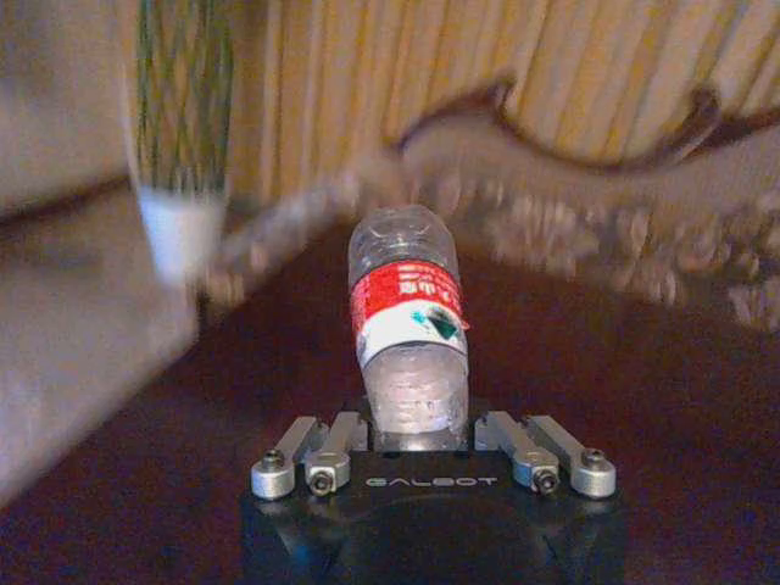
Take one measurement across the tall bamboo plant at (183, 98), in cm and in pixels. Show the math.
Actual size ≈ 29.1 cm
Endpoints: (138, 98), (230, 98)
Apparent size = 230 - 138 = 92 px
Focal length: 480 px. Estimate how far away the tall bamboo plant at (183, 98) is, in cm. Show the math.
Depth = focal length * actual size / apparent size = 480 * 29.1 / 92 = 151.8 cm
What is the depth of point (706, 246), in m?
1.241
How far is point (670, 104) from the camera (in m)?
1.782
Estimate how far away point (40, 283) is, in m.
1.692
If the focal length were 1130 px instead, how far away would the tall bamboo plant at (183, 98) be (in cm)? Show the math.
Depth = focal length * actual size / apparent size = 1130 * 29.1 / 92 = 357.4 cm
